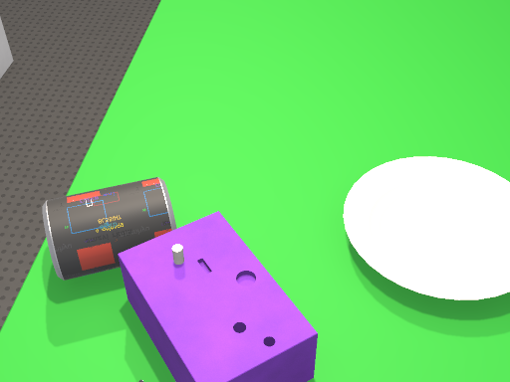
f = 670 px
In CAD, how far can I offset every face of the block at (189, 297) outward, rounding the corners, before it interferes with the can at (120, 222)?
6 mm.
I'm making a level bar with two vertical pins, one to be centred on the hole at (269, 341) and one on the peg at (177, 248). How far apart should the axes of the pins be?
108 mm.
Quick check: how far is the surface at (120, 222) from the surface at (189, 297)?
103 mm.
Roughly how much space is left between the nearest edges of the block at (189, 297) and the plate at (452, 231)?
99 mm.
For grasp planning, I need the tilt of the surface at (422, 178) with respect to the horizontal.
27 deg.
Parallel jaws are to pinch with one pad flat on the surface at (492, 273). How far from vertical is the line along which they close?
24 deg.
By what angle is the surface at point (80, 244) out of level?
58 deg.
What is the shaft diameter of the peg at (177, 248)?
9 mm.
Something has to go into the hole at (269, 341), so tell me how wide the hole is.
9 mm.
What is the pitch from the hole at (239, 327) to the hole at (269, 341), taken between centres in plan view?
25 mm.
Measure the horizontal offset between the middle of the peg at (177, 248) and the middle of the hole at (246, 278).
59 mm.
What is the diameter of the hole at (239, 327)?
10 mm.
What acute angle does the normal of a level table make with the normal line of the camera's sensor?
47 deg.
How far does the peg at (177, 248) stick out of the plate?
16 mm.
